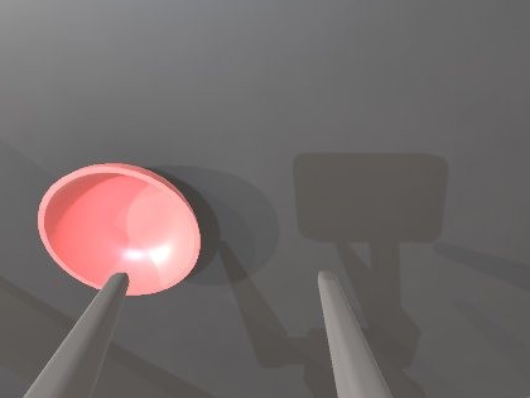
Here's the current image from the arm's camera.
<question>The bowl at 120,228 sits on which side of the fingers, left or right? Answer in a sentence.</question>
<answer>Compared with the jaws, the bowl at 120,228 is off to the left.</answer>
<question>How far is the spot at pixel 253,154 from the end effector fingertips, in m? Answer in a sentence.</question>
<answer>From the fingertips, the distance to the spot at pixel 253,154 comes to 0.083 m.</answer>
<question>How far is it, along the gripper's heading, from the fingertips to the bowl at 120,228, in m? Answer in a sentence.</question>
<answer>In the gripper's forward direction, the gap from the tips to the bowl at 120,228 measures 0.078 m.</answer>
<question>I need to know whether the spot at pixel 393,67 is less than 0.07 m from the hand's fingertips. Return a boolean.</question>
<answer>False</answer>
